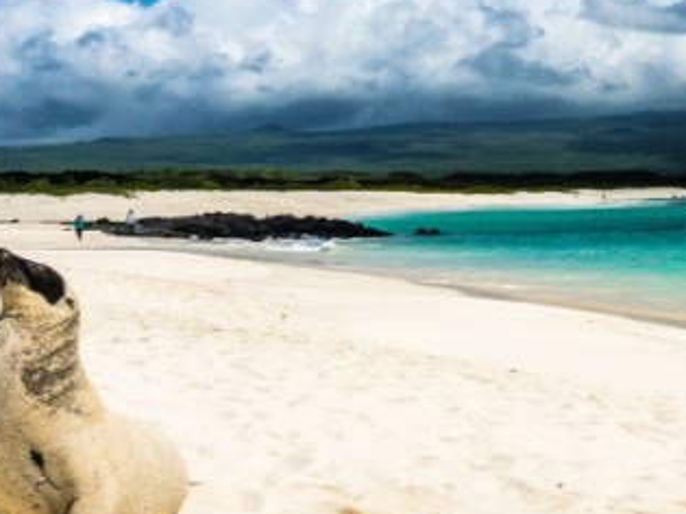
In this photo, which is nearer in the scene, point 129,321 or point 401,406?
point 401,406

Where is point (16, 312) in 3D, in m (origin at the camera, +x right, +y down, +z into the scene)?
(-1.71, 0.29, 5.72)

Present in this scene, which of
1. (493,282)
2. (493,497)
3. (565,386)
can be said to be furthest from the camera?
(493,282)

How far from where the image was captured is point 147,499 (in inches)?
246

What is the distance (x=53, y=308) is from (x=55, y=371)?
13.2 inches

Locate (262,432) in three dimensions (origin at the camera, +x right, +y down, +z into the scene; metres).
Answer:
(-0.70, 1.52, 9.62)

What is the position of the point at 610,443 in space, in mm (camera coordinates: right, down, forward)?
(2365, 1651, 10066)

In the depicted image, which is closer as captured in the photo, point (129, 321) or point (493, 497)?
point (493, 497)

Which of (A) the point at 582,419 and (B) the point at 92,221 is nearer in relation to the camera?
(A) the point at 582,419

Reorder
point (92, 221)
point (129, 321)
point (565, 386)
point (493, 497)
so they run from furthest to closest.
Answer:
point (92, 221) → point (129, 321) → point (565, 386) → point (493, 497)

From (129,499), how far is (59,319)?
1.11 m

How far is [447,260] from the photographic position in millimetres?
43051

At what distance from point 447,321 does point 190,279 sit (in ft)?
33.8

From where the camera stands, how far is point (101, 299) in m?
20.2

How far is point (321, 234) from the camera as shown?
58.3 metres

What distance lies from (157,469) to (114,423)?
40cm

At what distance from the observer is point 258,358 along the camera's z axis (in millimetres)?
13655

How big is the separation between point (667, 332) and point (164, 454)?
1580 cm

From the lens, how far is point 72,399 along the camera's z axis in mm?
5874

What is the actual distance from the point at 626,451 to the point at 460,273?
27036 mm

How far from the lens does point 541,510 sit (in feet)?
25.2

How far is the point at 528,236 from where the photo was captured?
6276 centimetres

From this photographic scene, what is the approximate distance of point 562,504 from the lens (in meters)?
7.86
